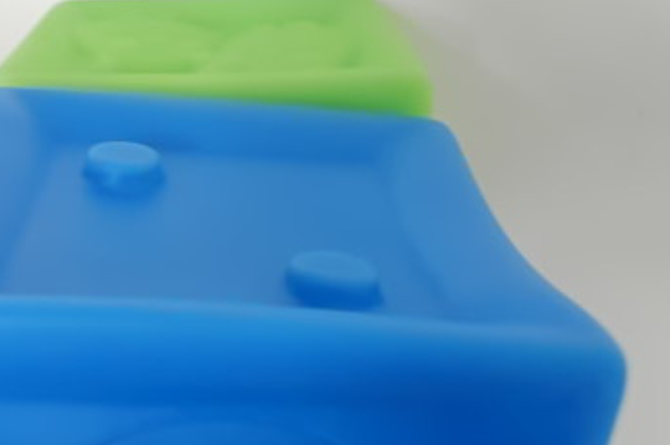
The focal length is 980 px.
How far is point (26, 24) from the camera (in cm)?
16.8
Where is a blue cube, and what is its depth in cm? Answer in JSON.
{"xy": [221, 320], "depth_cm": 6.9}
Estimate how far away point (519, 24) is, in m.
0.17
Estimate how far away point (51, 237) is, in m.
0.08
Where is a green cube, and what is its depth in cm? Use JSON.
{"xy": [221, 53], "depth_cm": 13.3}
